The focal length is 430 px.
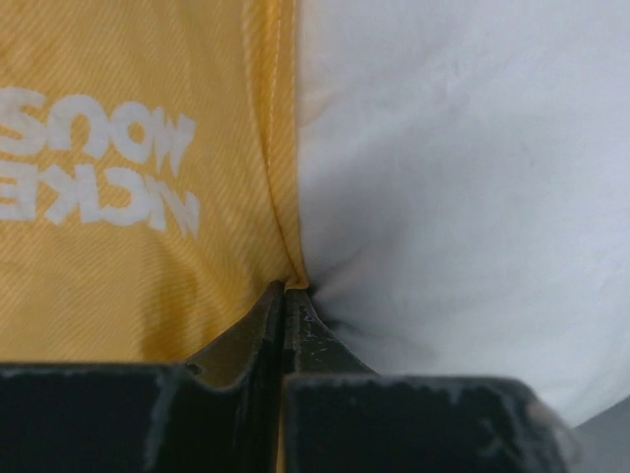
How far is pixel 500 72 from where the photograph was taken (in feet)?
0.43

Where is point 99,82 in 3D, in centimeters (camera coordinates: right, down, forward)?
(-6.4, -4.6, 12.5)

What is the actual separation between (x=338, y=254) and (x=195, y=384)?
107 millimetres

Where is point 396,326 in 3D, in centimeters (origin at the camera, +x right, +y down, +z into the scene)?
(2.8, 3.1, 14.8)

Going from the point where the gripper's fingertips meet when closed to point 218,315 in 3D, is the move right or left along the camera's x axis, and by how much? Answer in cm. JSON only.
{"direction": "left", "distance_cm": 2.5}

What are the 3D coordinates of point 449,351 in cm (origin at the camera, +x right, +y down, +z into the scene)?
(4.8, 4.1, 15.2)

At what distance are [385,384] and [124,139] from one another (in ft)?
0.40

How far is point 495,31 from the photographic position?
0.13m

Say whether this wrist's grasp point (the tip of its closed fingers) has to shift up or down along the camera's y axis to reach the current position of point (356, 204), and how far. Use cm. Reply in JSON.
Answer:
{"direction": "up", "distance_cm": 2.9}

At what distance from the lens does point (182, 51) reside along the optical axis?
0.13 m

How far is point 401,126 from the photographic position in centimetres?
13.4

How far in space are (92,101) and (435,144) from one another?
0.11m

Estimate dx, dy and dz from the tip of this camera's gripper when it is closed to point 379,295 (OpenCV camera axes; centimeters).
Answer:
(3.2, 0.2, -0.3)

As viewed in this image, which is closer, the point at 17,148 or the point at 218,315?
the point at 17,148

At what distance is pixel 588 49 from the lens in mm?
135

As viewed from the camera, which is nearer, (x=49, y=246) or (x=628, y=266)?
(x=49, y=246)

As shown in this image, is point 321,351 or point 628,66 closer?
point 321,351

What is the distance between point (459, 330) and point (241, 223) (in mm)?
84

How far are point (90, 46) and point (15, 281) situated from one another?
7.7 cm

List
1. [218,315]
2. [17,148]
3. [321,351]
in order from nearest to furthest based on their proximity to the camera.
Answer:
1. [321,351]
2. [17,148]
3. [218,315]

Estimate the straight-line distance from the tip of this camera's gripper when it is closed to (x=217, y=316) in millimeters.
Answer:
28

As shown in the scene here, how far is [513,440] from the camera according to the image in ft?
0.10

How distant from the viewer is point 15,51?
0.394 ft

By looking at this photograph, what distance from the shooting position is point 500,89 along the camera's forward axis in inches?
5.26

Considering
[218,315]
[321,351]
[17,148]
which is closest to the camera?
[321,351]

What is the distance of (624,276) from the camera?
159mm

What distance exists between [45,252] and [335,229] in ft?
0.31
